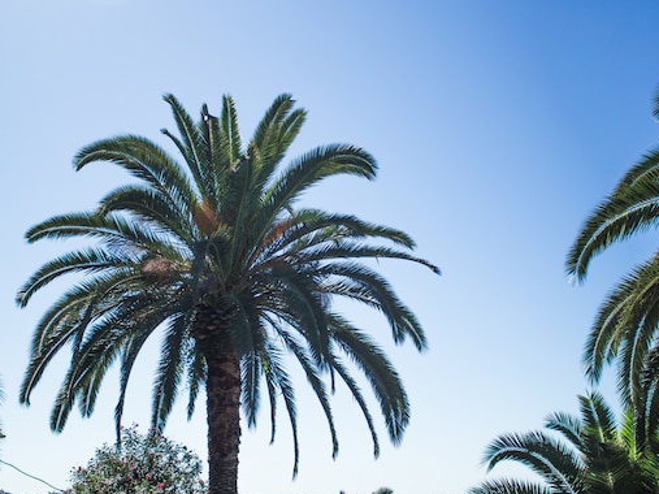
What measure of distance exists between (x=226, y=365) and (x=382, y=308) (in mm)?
3228

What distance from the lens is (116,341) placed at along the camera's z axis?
57.5 feet

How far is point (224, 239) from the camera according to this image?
1665 cm

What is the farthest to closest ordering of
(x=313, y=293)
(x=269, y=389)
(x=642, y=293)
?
(x=269, y=389)
(x=313, y=293)
(x=642, y=293)

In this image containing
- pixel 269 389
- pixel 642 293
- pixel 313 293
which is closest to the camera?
pixel 642 293

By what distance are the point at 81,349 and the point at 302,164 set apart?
5423 millimetres

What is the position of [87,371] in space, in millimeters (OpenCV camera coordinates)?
(-4694, 2410, 17451)

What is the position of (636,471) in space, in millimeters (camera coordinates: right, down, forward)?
(5461, 3993, 15821)

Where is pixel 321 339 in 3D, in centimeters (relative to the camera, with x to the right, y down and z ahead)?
(-13, 156, 1498)

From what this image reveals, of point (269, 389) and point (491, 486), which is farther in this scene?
point (269, 389)

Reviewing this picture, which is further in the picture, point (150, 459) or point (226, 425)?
point (150, 459)

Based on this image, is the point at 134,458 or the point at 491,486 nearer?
the point at 491,486

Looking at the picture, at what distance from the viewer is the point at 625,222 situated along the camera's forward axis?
45.7 feet

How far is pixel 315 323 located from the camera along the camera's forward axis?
597 inches

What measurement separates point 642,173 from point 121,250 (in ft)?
31.3

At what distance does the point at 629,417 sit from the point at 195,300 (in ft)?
28.8

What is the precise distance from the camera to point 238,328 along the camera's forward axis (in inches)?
629

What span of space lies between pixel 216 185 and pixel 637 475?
9518mm

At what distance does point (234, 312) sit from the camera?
16.6 meters

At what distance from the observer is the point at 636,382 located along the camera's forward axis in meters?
14.4

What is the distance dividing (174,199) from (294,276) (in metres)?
2.89

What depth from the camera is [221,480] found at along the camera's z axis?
663 inches

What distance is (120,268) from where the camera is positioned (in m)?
17.4
